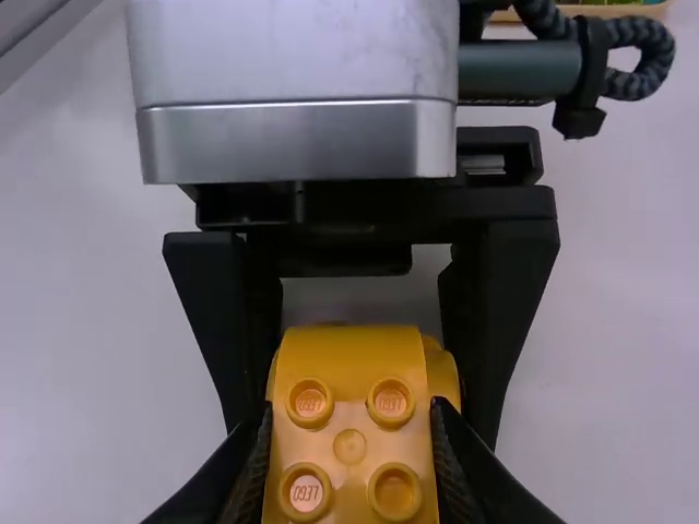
How far is pixel (54, 486) from me, looking through this camera? Use a full sentence.
Pixel (54, 486) lies at roughly 13.8 cm from the camera.

distance from pixel (590, 33) to pixel (23, 292)? Use a full sentence.
The distance from pixel (590, 33) to pixel (23, 292) is 22.7 cm.

Depth reading at pixel (642, 150)? Use a full sentence.
The range from the camera to pixel (642, 150) is 23.6 cm.

Between pixel (677, 126) and pixel (632, 276), what's closest to the camera? Use a full sentence.
Depth-wise, of pixel (677, 126) and pixel (632, 276), the nearer is pixel (632, 276).

Going by depth from the camera, is pixel (118, 36) the nearer one relative to pixel (590, 33)?
No

What's the depth of pixel (23, 292) in this frame? Use a full sentence.
In camera coordinates, pixel (23, 292) has a depth of 18.9 cm.

Could you work out the distance between pixel (642, 150) and pixel (54, 486)? Use a full sentence.
From pixel (642, 150) to pixel (54, 486) it is 30.8 cm.

